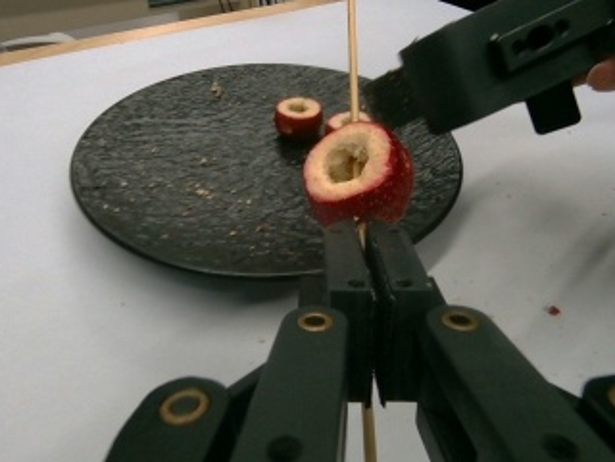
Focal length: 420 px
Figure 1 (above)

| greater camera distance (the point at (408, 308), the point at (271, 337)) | the point at (271, 337) |
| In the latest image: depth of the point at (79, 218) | 21.4 cm |
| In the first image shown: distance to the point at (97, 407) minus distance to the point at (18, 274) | -4.1 cm |
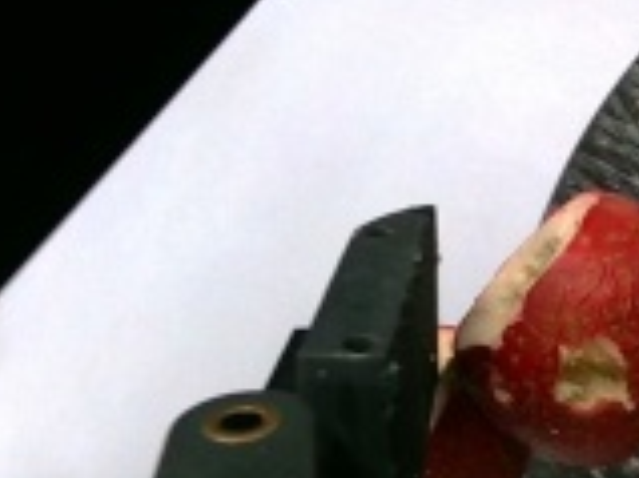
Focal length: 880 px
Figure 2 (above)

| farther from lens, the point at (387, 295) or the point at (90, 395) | the point at (90, 395) |
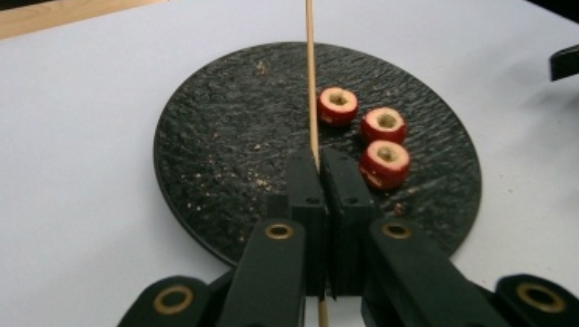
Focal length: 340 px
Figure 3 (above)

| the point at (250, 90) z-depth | 25.3 cm |
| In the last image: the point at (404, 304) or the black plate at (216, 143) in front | the point at (404, 304) |
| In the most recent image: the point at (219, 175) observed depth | 20.3 cm |
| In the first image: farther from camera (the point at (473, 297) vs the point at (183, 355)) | the point at (473, 297) |
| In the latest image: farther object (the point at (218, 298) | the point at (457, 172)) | the point at (457, 172) |
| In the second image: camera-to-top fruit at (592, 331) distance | 8.5 cm |
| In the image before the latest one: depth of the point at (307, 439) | 6.8 cm |
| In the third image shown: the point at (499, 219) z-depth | 22.2 cm |
